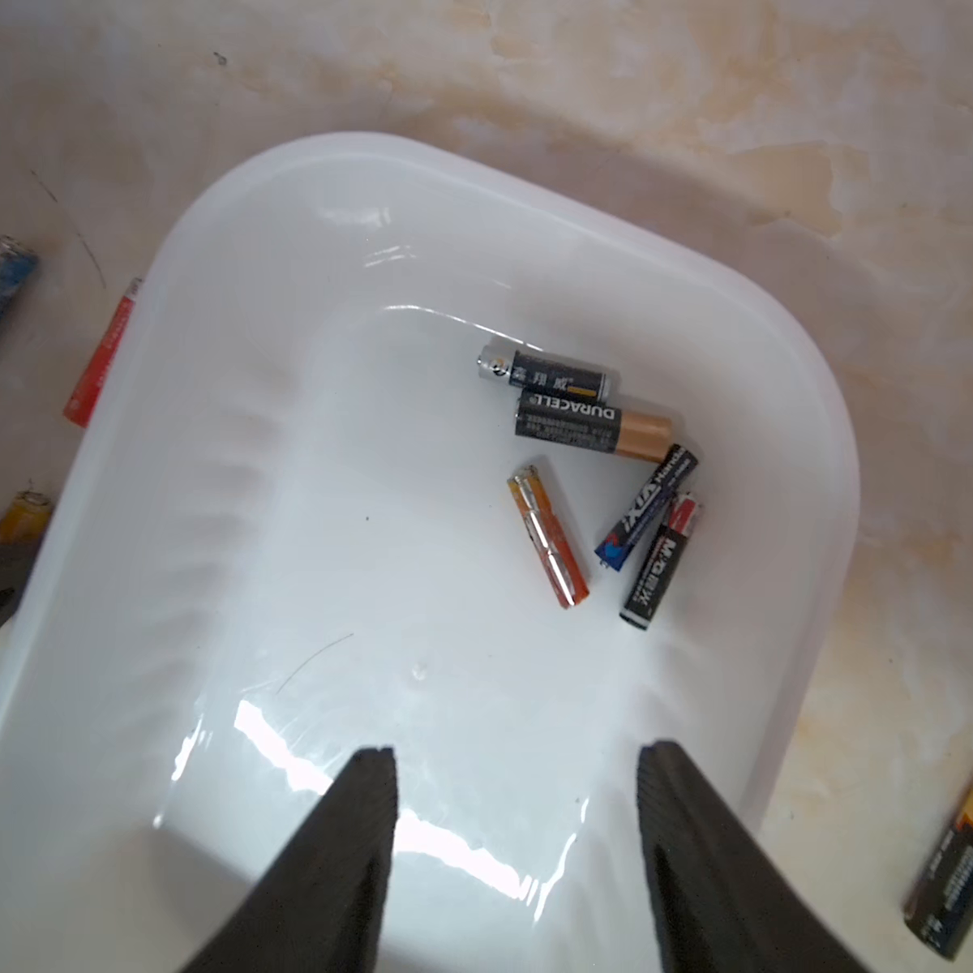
What translation, sideways and vertical only, points the jaws at the storage box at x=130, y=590? Roughly is fine.
Left: 0.10 meters, then up: 0.00 meters

Along the gripper's forward direction, how far do the fingertips have left to the storage box? Roughly is fine.
0.05 meters

